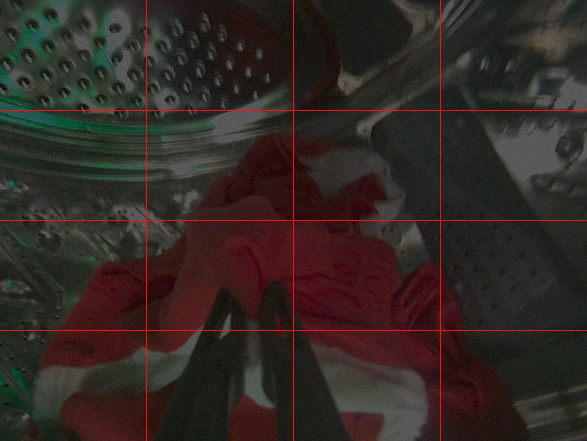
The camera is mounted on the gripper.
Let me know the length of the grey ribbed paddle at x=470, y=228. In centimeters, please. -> 18.4 cm
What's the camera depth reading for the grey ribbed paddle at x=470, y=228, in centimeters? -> 23.1 cm
